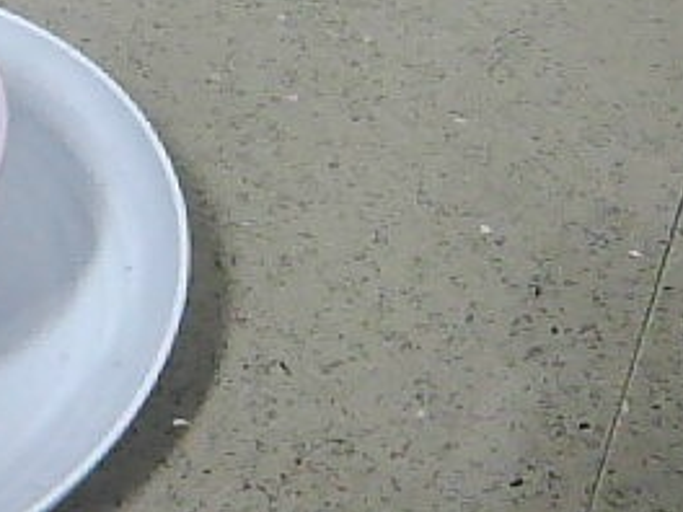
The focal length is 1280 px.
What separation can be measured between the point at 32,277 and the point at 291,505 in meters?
0.099

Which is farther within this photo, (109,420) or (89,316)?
(89,316)

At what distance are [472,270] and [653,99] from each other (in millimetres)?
112

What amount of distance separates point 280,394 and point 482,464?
58mm

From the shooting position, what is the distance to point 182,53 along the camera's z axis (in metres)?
0.444

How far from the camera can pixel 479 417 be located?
362mm

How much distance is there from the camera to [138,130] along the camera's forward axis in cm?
37.4

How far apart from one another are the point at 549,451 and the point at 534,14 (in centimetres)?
19.4

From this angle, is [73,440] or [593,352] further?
[593,352]

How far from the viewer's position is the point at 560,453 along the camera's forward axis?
0.358 meters

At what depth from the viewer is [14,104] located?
0.389 meters

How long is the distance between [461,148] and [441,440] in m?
0.118

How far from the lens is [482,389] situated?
368 millimetres

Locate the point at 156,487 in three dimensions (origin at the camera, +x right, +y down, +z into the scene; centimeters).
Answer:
(-4.8, 6.0, 32.9)

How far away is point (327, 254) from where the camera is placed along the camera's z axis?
0.393m

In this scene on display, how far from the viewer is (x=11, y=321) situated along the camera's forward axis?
349 millimetres

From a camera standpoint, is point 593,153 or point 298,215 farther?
point 593,153

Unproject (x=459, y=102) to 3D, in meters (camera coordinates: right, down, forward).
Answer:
(0.040, -0.053, 0.449)

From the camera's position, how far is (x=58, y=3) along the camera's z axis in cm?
45.2

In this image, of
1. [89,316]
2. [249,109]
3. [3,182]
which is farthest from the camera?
[249,109]

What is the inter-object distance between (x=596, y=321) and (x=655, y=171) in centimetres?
7.3

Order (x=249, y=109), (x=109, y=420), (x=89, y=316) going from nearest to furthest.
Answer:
(x=109, y=420) → (x=89, y=316) → (x=249, y=109)

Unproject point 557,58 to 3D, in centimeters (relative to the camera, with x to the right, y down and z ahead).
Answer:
(7.7, -7.1, 47.3)
